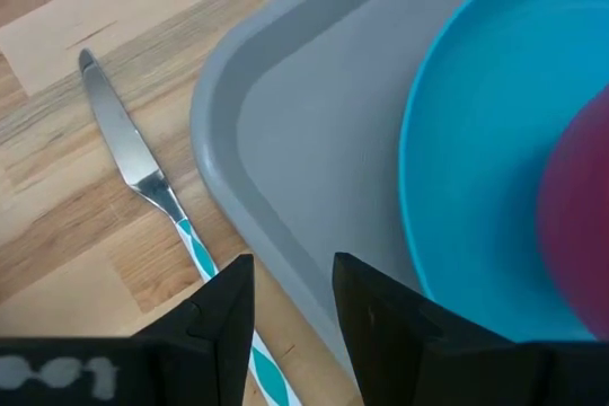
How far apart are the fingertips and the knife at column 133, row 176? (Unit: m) roughly 0.120 m
